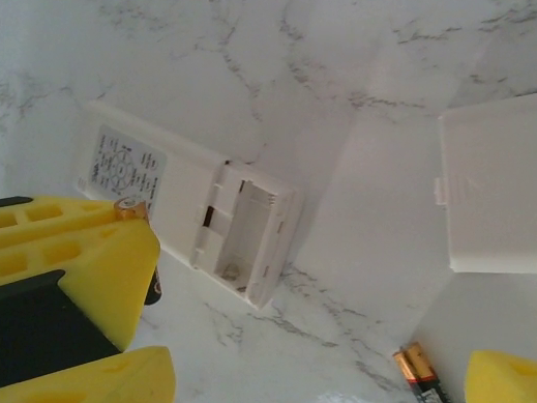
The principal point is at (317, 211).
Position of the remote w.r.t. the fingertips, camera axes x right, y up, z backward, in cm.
(-6.2, 3.7, -9.5)
